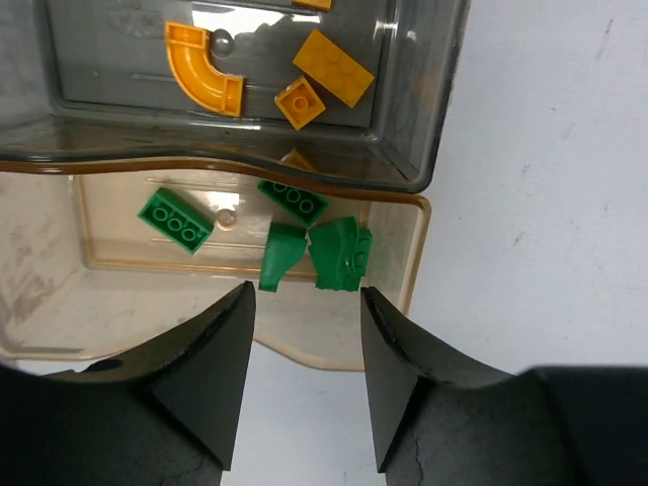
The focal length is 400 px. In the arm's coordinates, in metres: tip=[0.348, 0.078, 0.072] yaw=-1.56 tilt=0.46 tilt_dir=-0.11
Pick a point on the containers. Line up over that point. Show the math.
Containers: pixel (413, 265)
Spot straight below the gripper: (305, 236)
Gap right in the image ≈ 0.041 m
Gap up in the image ≈ 0.008 m (measured parallel to the ground, though from here the point appears below the landing spot)
Image right, in the arm's axes = (cos(yaw), sin(yaw)) = (cos(-1.56), sin(-1.56)) = (0.011, -1.000)
Image up, in the arm's axes = (-sin(yaw), cos(yaw)) = (1.000, 0.011)
Move = gap right × image right + gap up × image up = 0.041 × (0.011, -1.000) + 0.008 × (1.000, 0.011) = (0.008, -0.041) m
New position = tip + move = (0.348, 0.078) + (0.008, -0.041) = (0.356, 0.037) m
Distance to move = √(0.008² + (-0.041)²) = 0.042 m
Lined up to begin with (within 0.02 m)? 0.042 ≥ 0.02, so no
